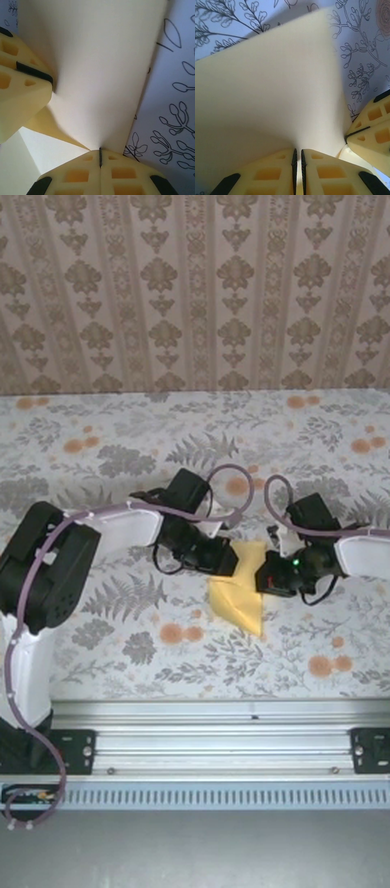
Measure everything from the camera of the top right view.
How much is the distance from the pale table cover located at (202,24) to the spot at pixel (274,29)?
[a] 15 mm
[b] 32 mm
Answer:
b
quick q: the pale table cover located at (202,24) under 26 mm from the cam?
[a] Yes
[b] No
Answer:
b
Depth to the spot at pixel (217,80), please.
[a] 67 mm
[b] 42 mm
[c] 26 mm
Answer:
a
